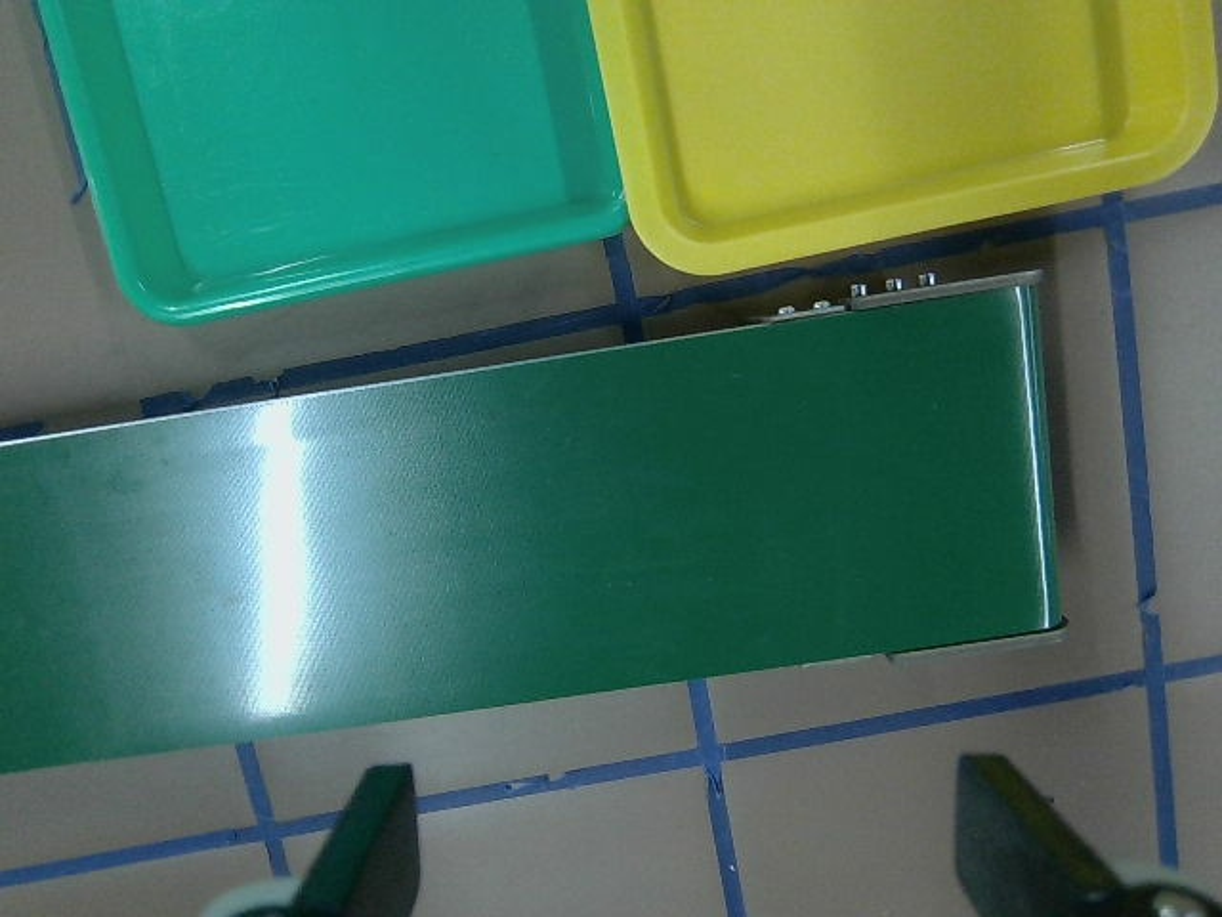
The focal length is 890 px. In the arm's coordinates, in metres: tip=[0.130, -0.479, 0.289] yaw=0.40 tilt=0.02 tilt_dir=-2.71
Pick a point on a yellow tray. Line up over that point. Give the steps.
Yellow tray: pixel (787, 128)
Spot straight below the gripper: (652, 534)
Offset right in the picture ≈ 0.067 m
Offset up in the picture ≈ 0.182 m
Picture right, in the arm's axes = (cos(yaw), sin(yaw)) = (cos(0.40), sin(0.40)) = (0.921, 0.389)
Picture up, in the arm's axes = (-sin(yaw), cos(yaw)) = (-0.389, 0.921)
Move = offset right × picture right + offset up × picture up = 0.067 × (0.921, 0.389) + 0.182 × (-0.389, 0.921) = (-0.009, 0.194) m
New position = tip + move = (0.130, -0.479) + (-0.009, 0.194) = (0.121, -0.285) m
Length of the move = √((-0.009)² + 0.194²) = 0.194 m
Lined up to begin with (within 0.02 m)? 0.194 ≥ 0.02, so no
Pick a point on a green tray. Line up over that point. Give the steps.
Green tray: pixel (287, 151)
Spot straight below the gripper: (652, 534)
Offset right in the picture ≈ -0.171 m
Offset up in the picture ≈ 0.176 m
Picture right, in the arm's axes = (cos(yaw), sin(yaw)) = (cos(0.40), sin(0.40)) = (0.921, 0.389)
Picture up, in the arm's axes = (-sin(yaw), cos(yaw)) = (-0.389, 0.921)
Move = offset right × picture right + offset up × picture up = -0.171 × (0.921, 0.389) + 0.176 × (-0.389, 0.921) = (-0.226, 0.096) m
New position = tip + move = (0.130, -0.479) + (-0.226, 0.096) = (-0.096, -0.383) m
Length of the move = √((-0.226)² + 0.096²) = 0.246 m
Lined up to begin with (within 0.02 m)? 0.246 ≥ 0.02, so no
